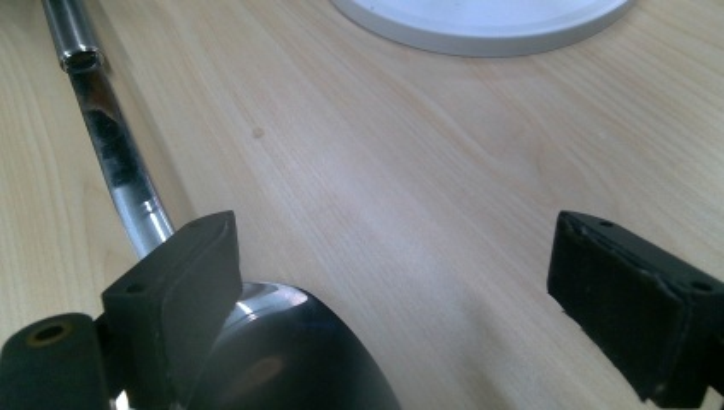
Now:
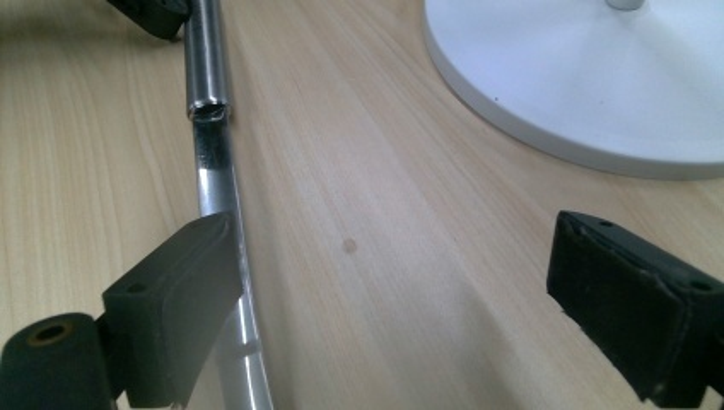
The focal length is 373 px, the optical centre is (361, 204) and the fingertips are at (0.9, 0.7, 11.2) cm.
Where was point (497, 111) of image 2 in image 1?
[376, 19]
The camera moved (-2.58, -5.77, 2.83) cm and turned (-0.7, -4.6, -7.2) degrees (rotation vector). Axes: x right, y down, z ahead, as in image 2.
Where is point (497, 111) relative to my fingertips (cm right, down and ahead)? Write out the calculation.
Match in image 1: (376, 19)
Lens distortion: small
Without the rotation = (376, 19) rotated by (0.7, 4.6, 7.2) degrees = (430, 17)
Shift in y = 17 − 111 = -94 px
Pixels from centre = 17 − 204 = -187 px
Depth = (focal length × move down − pixels from centre × move ahead) ÷ shift = (373 × (-5.77) − (-187) × 2.83) ÷ (-94) = (-2152.21 − (-529.21)) ÷ (-94) = -1623 ÷ (-94) = 17.3 cm
Right of the camera = (x − centre x) × depth ÷ focal length = (497 − 361) × 17.3 ÷ 373 = 6.3 cm
Down from the camera = (y − centre y) × depth ÷ focal length = (111 − 204) × 17.3 ÷ 373 = -4.3 cm
Offset = (right, down, depth) − fingertips = (6.3, -4.3, 17.3) − (0.9, 0.7, 11.2) = (5.4, -5.0, 6.1) cm
Is that point where the fingertips would close? no
